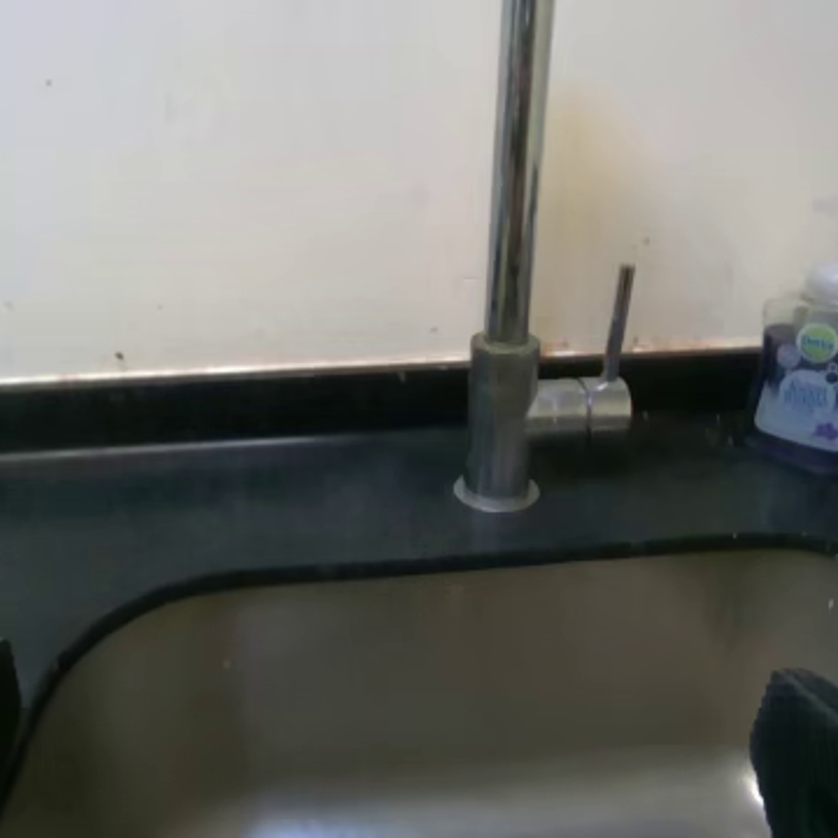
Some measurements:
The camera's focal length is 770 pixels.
If the wrist camera were aimed at the faucet, which way should it pan to aim at the soap bottle at pixel 832,350, left or right?
Right.
Does a tool sliding straight from the soap bottle at pixel 832,350 to the faucet move toward the image's right edge?
No.
